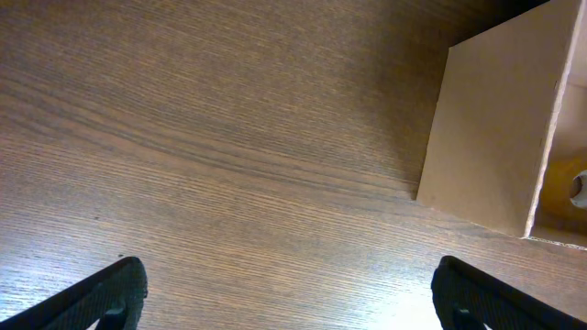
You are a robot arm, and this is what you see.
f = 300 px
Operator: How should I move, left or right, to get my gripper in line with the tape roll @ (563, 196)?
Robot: right
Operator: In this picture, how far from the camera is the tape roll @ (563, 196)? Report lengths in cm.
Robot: about 27 cm
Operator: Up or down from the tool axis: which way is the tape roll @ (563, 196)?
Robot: down
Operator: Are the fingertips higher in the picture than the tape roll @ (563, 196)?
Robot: no
